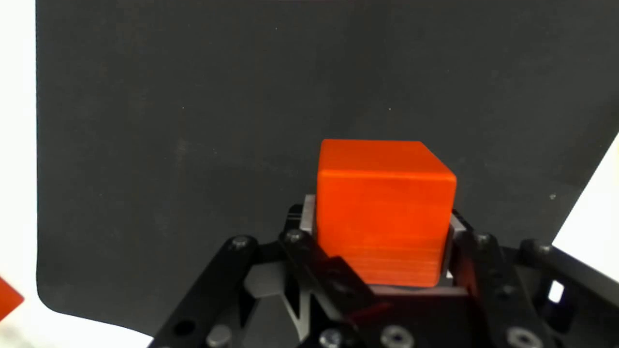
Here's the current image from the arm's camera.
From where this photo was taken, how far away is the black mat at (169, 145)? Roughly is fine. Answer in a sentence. The black mat at (169, 145) lies at roughly 0.24 metres from the camera.
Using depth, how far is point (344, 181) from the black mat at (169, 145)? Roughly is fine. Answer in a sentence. The Euclidean distance from point (344, 181) to the black mat at (169, 145) measures 0.16 metres.
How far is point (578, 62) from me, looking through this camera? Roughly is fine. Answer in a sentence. Measured from the camera, point (578, 62) is 0.22 metres away.
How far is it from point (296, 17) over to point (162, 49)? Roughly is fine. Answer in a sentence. In the real scene, point (296, 17) and point (162, 49) are separated by 0.09 metres, point to point.
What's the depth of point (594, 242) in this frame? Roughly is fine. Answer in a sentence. The depth at point (594, 242) is 0.27 metres.
